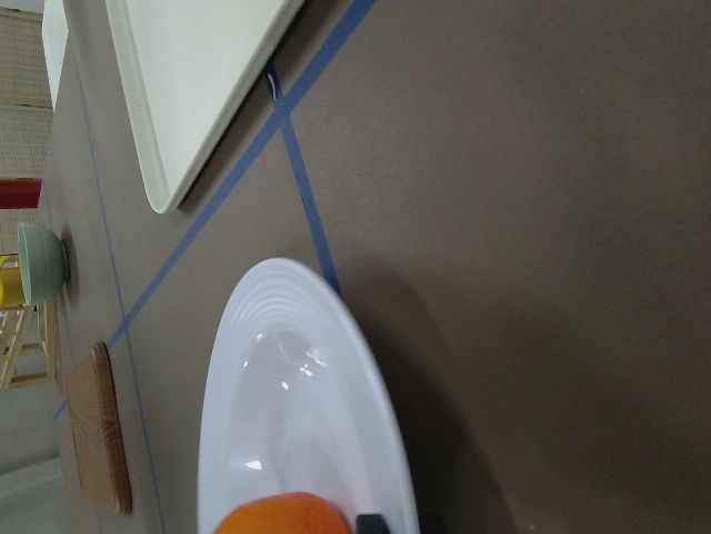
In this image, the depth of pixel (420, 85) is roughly 7.3 inches.
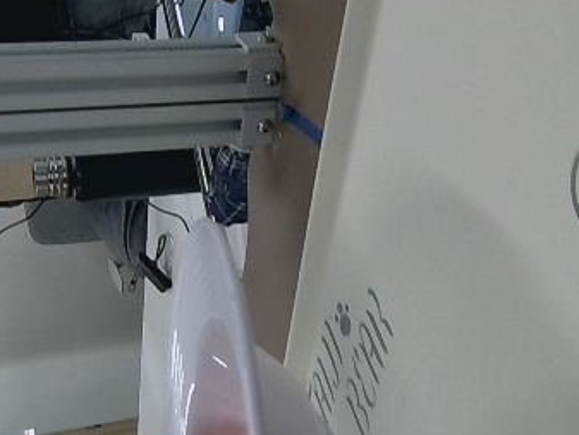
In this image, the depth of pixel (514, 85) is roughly 12.0 inches.
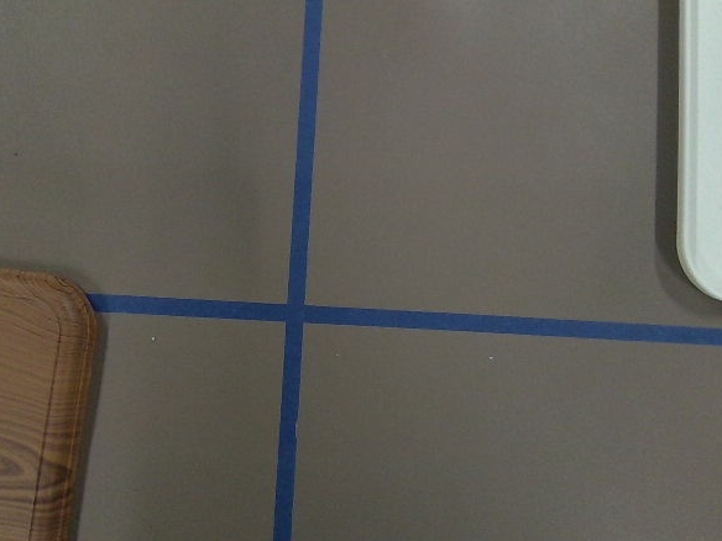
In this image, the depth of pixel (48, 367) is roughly 12.0 inches.
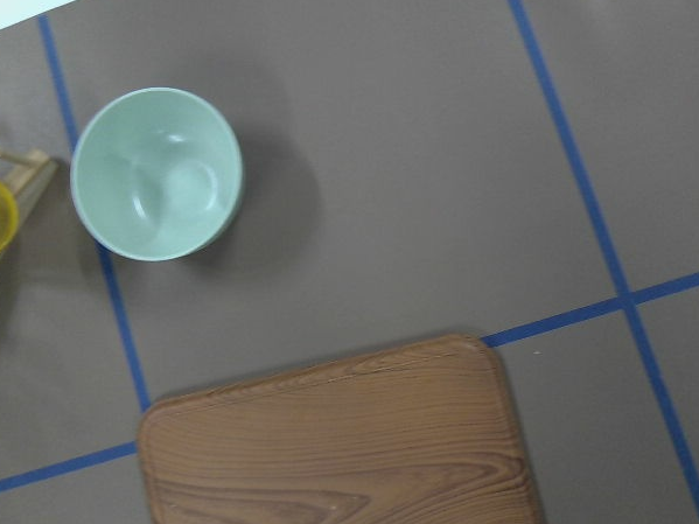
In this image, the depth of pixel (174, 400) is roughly 17.5 inches.
